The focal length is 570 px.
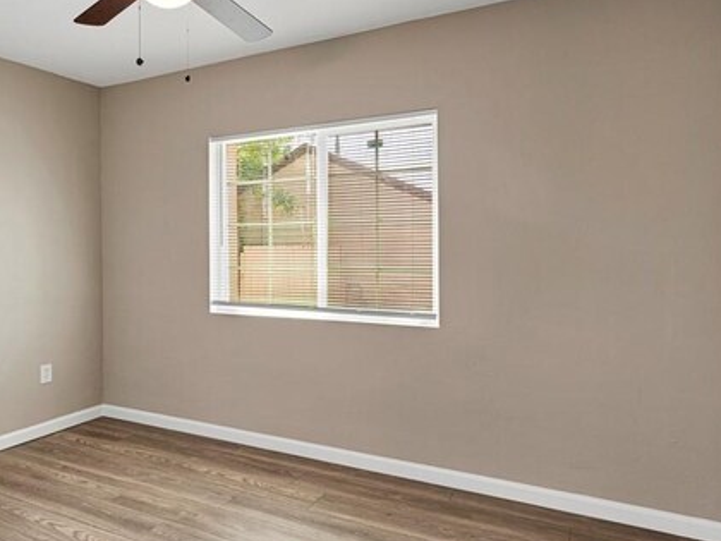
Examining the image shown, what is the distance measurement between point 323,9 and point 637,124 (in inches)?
63.4

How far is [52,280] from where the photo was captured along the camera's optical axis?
3.78 metres

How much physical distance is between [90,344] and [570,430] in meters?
3.28

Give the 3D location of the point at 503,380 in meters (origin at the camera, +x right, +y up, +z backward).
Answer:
(0.71, -0.55, -2.99)

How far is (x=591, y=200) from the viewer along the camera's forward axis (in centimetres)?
277

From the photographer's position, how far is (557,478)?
2.91 m

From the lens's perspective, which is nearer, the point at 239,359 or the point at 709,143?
the point at 709,143

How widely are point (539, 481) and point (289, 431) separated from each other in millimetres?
1458

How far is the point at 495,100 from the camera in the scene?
2.94 metres

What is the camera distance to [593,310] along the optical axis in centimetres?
280

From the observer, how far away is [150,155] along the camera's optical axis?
12.9 feet

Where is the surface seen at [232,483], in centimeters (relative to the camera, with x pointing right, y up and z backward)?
(-71, -116, -308)

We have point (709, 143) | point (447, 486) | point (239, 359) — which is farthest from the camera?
point (239, 359)

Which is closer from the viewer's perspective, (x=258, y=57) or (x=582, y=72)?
(x=582, y=72)

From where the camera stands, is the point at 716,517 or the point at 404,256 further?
the point at 404,256

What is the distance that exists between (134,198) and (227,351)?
1.35m

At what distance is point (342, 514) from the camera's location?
2.78 m

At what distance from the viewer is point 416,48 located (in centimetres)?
310

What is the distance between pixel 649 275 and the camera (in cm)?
269

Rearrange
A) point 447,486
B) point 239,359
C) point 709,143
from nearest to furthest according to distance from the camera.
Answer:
point 709,143
point 447,486
point 239,359

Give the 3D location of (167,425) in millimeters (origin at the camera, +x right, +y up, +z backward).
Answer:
(-1382, -1097, -3952)

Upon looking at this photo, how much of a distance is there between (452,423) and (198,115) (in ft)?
8.34

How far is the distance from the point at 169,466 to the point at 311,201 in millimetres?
1806
